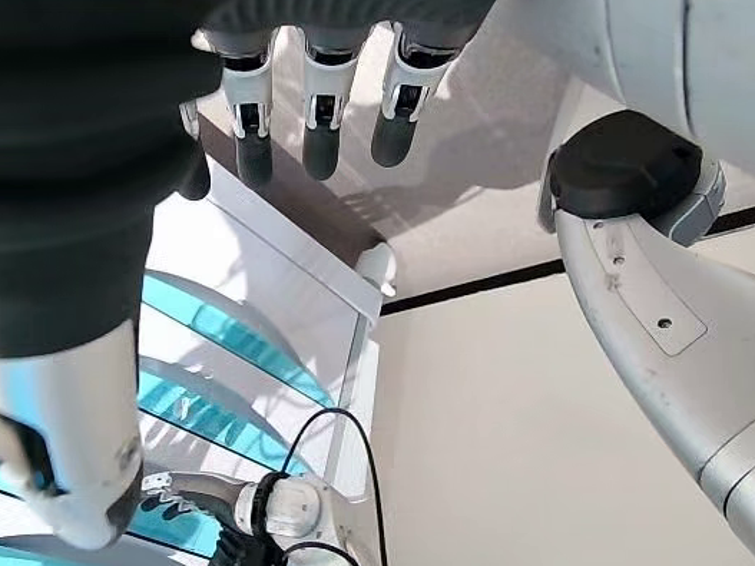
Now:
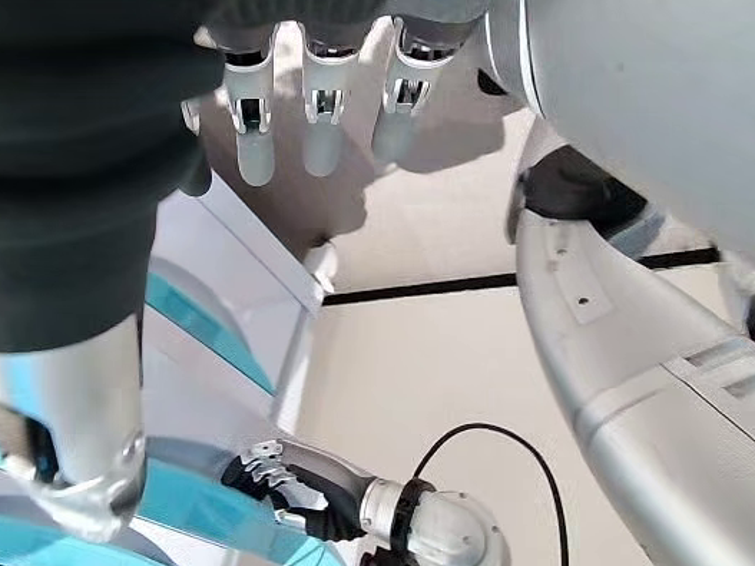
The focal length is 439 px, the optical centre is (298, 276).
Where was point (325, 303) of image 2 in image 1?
[388, 309]
